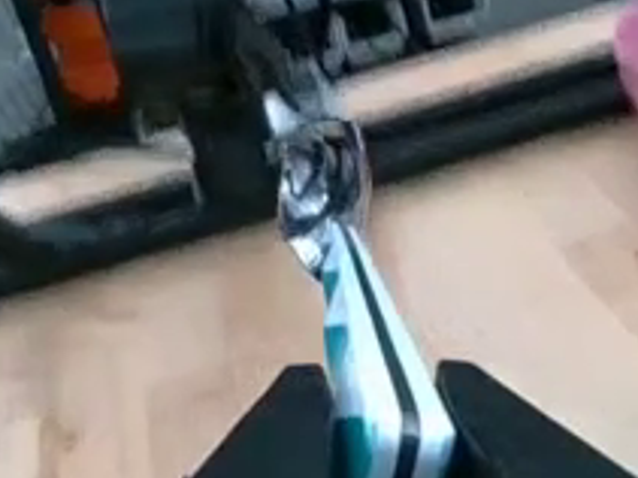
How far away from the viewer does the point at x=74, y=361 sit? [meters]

0.550 m.

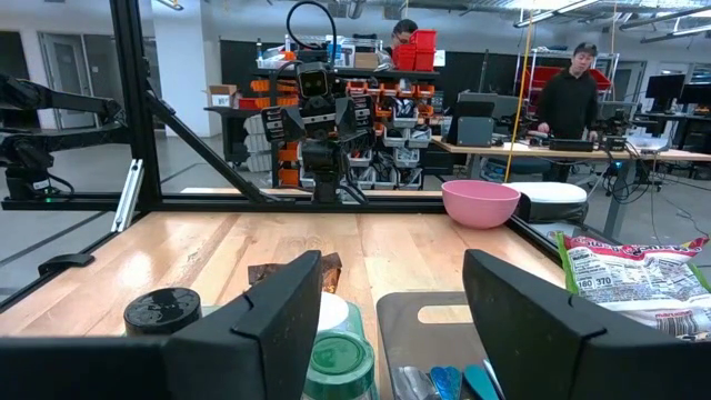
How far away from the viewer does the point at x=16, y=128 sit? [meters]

0.685 m.

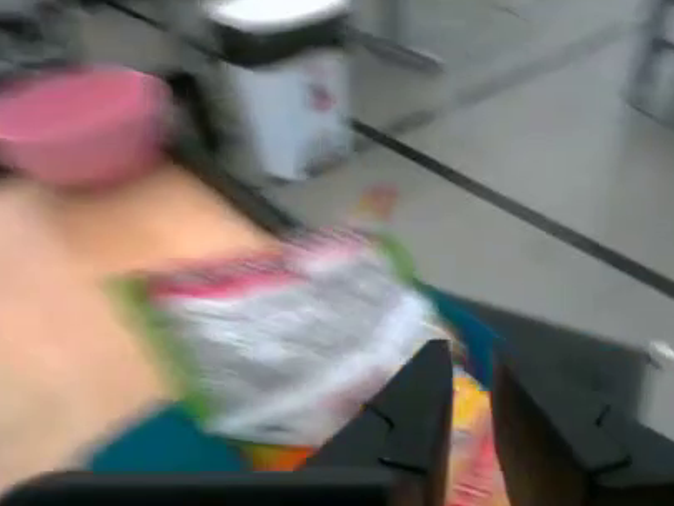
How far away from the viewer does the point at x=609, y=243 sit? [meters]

1.632 m.

